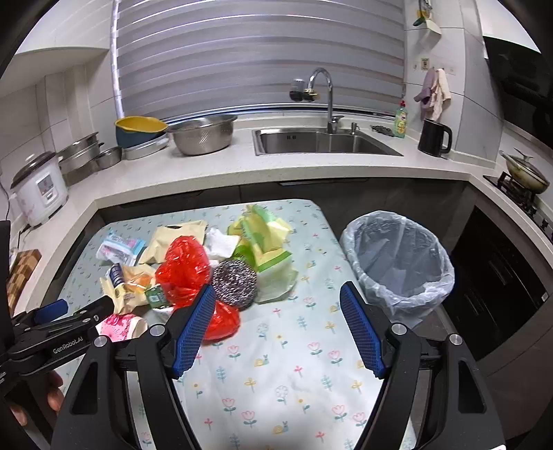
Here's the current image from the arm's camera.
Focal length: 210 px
Which one's nearer, the bin at 397,263 or the sink at 321,142?
The bin

Estimate, in the real 3D scene, the distance from the white counter at 221,173 to the green-yellow wrapper at 266,239.
About 32.2 cm

For the green-yellow wrapper at 266,239 and the black kettle at 434,138, whose distance to the camera is larger?
The black kettle

From this vantage point, how far off is the steel scourer at 235,282?
About 30.2 cm

If you stretched a string from the black kettle at 434,138 straight to the steel scourer at 235,282, how long would it be?
About 101.9 cm

